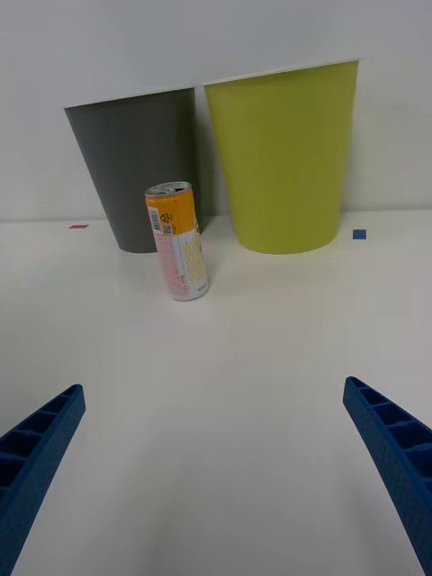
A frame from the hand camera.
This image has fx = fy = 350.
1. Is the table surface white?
Yes, the surface is white.
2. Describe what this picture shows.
An orange and white drink can stands on a white surface in front of a dark gray bin and a yellow-green bin, with blue gripper fingers at the lower left and right edges.
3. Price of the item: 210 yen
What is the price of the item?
210 yen
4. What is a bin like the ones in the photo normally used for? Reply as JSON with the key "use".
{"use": "holding trash or other discarded items"}
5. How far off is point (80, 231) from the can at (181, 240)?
0.42 m.
